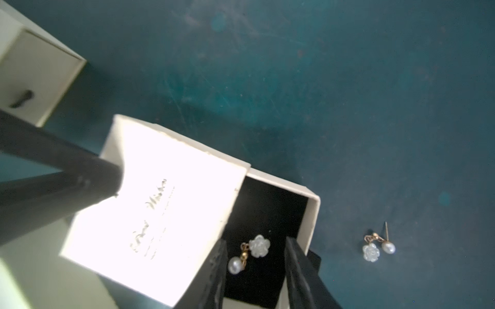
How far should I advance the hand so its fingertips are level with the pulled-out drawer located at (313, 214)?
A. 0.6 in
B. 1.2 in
A. 0.6 in
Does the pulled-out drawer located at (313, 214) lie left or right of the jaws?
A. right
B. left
A. right
